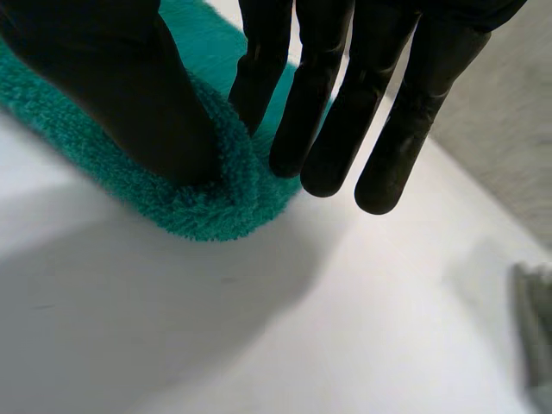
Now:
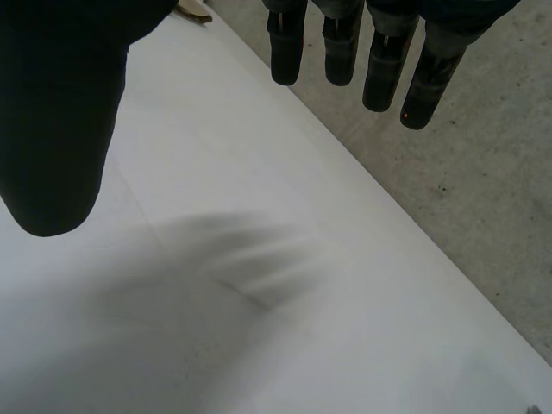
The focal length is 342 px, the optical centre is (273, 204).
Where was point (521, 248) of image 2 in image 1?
[511, 122]
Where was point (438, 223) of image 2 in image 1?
hidden
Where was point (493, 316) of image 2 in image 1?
[481, 194]
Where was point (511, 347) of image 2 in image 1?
[497, 219]
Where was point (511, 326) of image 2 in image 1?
[497, 203]
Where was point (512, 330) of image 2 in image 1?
[499, 206]
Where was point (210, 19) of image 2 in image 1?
out of view
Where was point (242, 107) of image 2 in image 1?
out of view
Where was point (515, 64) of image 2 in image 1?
out of view
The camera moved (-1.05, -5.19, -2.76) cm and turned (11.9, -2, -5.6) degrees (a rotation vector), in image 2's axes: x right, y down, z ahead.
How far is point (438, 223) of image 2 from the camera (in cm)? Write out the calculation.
In image 1: hidden, so can't triangulate
Depth by eye: about 61.4 cm
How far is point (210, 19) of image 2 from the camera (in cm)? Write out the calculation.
In image 1: out of view, so can't triangulate
Depth by eye: about 65.5 cm
